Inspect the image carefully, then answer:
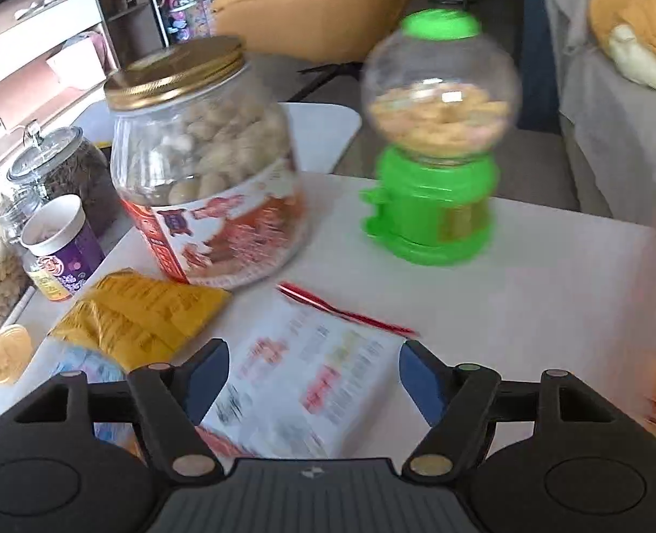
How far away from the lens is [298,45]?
1.255 metres

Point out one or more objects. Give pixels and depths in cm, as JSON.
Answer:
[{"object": "green candy dispenser", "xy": [437, 142], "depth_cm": 19.8}, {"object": "white packet", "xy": [307, 374], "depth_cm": 18.9}, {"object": "labelled peanut jar", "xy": [205, 169], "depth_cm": 19.6}]

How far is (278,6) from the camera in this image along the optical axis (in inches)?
43.58

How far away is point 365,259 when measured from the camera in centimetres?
25.9

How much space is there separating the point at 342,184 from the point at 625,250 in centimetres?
22.6

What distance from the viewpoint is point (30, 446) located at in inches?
1.96

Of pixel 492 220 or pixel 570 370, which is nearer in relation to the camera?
pixel 570 370

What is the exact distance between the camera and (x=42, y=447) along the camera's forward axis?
0.050 metres

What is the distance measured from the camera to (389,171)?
0.237m

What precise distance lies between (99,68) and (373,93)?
6.600 feet

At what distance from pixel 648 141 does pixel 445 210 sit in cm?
56.8

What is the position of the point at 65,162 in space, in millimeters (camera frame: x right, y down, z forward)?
(-342, -134, 430)

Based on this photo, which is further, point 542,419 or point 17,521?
point 542,419

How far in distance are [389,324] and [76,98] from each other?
203.2 cm

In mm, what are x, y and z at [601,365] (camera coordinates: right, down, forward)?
(153, 56, 183)

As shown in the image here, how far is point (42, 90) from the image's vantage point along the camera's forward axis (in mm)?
1423

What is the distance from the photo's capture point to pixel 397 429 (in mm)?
182

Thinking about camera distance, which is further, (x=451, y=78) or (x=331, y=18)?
(x=331, y=18)
